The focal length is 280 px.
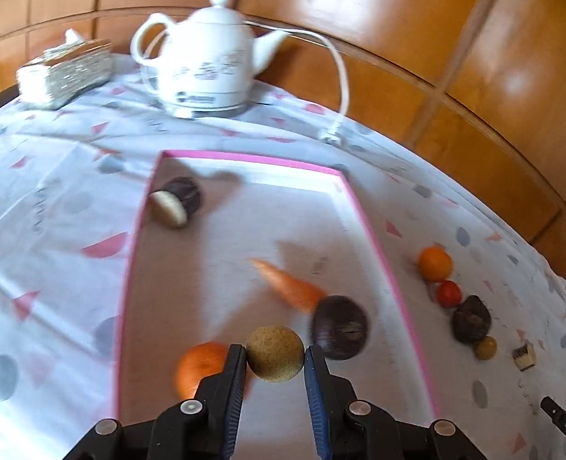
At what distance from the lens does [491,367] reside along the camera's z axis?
0.223m

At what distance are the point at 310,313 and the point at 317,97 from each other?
422mm

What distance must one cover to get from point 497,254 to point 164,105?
0.580 m

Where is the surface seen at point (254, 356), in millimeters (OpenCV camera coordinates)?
(-11, 51, 107)

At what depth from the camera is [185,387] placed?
0.114 meters

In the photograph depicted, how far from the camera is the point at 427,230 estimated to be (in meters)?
0.354

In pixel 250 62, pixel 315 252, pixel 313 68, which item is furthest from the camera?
pixel 313 68

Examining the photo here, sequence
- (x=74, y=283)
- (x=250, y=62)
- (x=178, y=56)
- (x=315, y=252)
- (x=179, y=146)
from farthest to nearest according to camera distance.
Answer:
(x=250, y=62) → (x=178, y=56) → (x=179, y=146) → (x=315, y=252) → (x=74, y=283)

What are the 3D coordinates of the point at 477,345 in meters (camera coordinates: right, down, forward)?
(0.205, 0.109, 0.227)

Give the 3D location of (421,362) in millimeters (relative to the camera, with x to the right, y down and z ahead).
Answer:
(96, 86, 162)

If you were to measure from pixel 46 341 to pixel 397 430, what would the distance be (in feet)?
0.641

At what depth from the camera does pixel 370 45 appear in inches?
15.29

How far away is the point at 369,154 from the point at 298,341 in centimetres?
40.1

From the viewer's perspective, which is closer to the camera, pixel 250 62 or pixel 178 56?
pixel 178 56

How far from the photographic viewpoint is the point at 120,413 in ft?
0.311

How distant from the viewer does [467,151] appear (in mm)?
437

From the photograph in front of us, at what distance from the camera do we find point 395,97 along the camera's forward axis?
433mm

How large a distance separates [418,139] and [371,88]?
125mm

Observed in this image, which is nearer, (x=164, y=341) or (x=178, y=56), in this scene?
(x=164, y=341)

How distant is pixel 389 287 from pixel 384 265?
19mm

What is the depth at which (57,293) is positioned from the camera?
0.149 meters

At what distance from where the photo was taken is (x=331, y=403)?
7.3 centimetres
